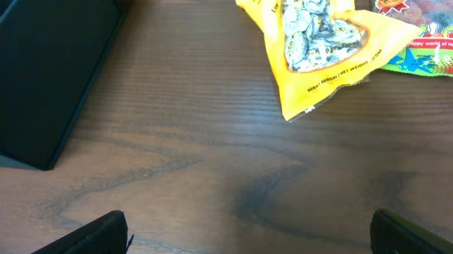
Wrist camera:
### Which direction, right or left from the camera's perspective, does the yellow packet @ <330, 42> travel if someone pushes it directly away from the slim red-and-green packet @ <451, 51>?
Left

### Judged from the camera's view, is the sentence 'the yellow packet @ <330, 42> is not on the gripper's left' true or false?
True

